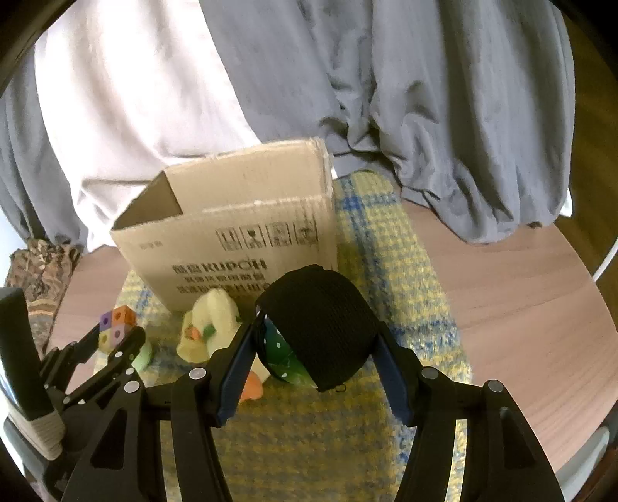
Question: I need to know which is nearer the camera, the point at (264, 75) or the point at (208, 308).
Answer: Pretty sure it's the point at (208, 308).

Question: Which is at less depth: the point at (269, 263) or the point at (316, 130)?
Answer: Looks like the point at (269, 263).

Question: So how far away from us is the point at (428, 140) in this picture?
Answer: The camera is 35 centimeters from the point at (428, 140).

